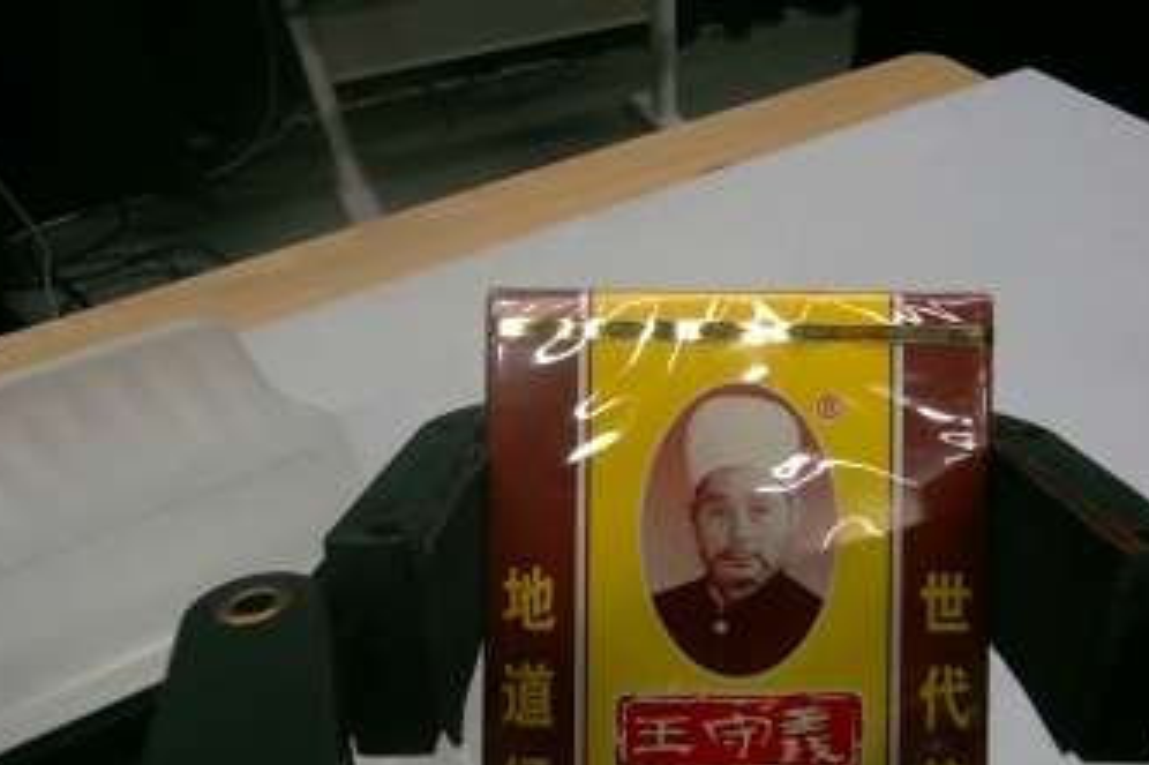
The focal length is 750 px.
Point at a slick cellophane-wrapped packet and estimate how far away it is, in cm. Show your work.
Pixel: (738, 437)
Endpoints: (488, 559), (983, 563)
Apparent size = √((983 − 488)² + (563 − 559)²) = 495 px
Real size ≈ 5.7 cm
Distance from the camera = focal length × real size / apparent size = 750 × 5.7 / 495 = 8.6 cm
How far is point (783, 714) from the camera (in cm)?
8.6
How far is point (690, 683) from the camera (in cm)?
8.6
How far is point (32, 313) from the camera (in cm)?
128.5
